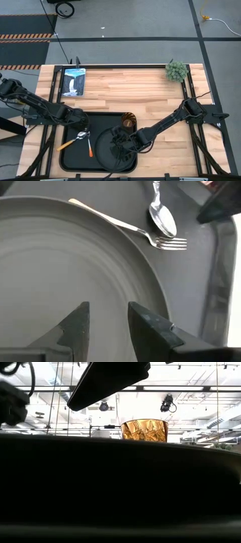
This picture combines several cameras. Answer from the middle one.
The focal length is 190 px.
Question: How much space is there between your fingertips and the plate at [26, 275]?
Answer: The plate at [26, 275] is 4.3 in away.

